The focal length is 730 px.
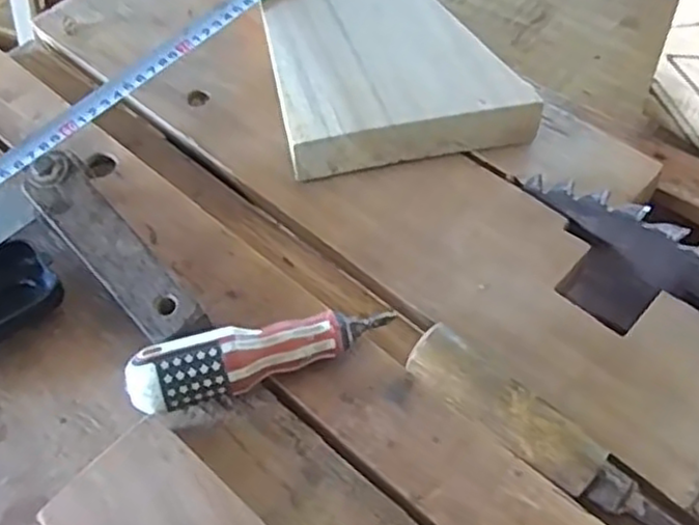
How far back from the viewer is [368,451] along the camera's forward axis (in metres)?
0.369

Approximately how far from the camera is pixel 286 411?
38.5 centimetres

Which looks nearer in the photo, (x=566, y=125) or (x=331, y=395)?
(x=331, y=395)

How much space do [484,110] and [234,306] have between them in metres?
0.198

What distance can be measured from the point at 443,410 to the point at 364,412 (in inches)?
1.61

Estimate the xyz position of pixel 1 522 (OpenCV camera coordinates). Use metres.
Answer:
(-0.170, 0.127, 0.359)

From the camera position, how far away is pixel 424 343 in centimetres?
38.1

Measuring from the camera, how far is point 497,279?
430 mm

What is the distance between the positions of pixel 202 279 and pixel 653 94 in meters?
0.335

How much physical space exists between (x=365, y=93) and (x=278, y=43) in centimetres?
8.5

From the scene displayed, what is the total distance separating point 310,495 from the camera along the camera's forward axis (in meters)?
0.358

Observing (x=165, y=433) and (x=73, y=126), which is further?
(x=73, y=126)

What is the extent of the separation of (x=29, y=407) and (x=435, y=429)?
217 millimetres

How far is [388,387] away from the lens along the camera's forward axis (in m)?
0.390

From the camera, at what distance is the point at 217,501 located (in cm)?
33.8

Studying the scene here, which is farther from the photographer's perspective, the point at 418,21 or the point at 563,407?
the point at 418,21

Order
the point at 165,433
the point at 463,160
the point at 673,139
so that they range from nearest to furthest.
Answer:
the point at 165,433 → the point at 463,160 → the point at 673,139

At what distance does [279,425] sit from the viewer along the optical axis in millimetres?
380

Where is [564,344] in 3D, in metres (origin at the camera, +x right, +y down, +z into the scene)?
(0.118, 0.045, 0.402)

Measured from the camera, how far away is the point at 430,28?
513mm

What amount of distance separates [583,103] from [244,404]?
355 mm

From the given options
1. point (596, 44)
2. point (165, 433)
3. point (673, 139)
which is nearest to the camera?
point (165, 433)

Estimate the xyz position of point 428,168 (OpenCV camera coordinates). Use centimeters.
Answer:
(5.2, -6.2, 48.4)
